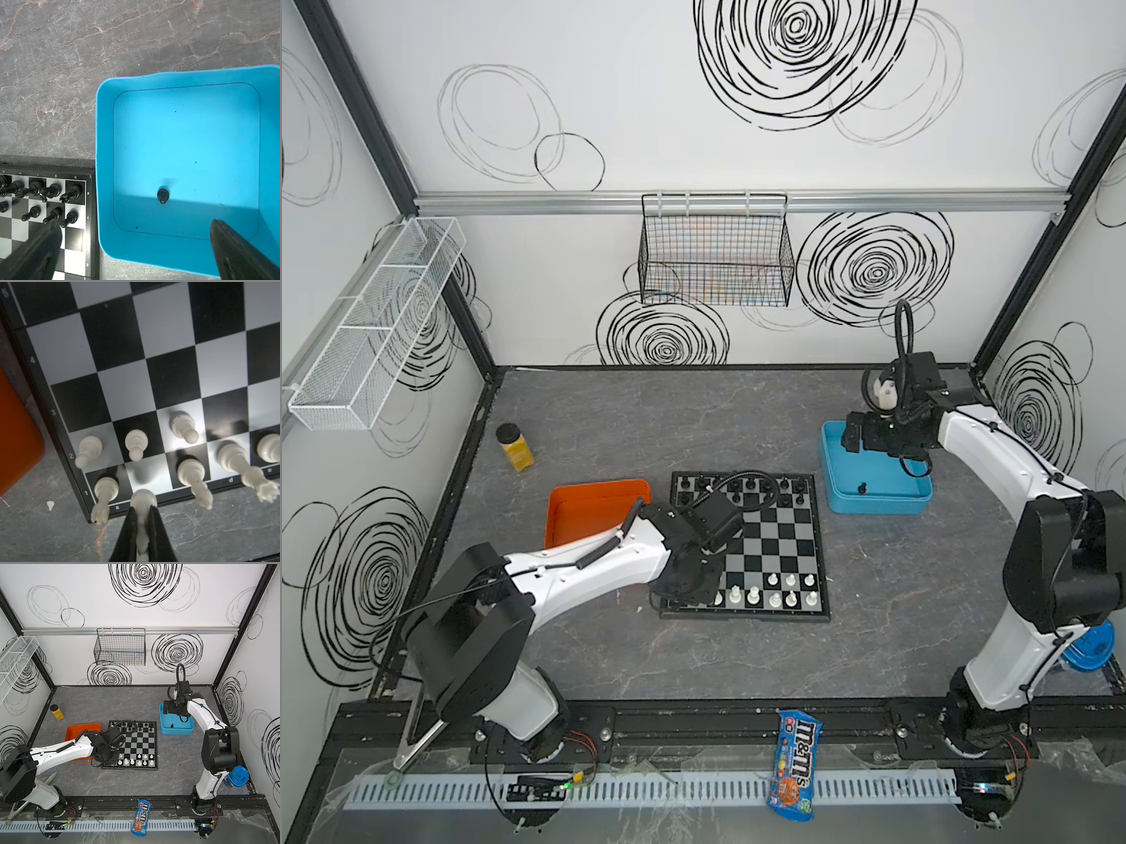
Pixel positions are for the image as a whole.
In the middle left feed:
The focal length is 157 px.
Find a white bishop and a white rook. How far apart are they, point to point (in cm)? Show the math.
White bishop: at (191, 472), depth ≈ 11.1 cm
White rook: at (106, 487), depth ≈ 11.5 cm
Offset across the image ≈ 6.2 cm
Depth offset = 11.5 − 11.1 = 0.4 cm
Distance = √(offset across the image² + depth offset²) = √(6.2² + 0.4²) = 6.2 cm
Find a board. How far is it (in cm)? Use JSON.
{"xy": [221, 362], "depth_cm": 10.1}
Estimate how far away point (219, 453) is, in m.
0.12
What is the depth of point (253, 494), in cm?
15.3
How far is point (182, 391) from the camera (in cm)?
10.5
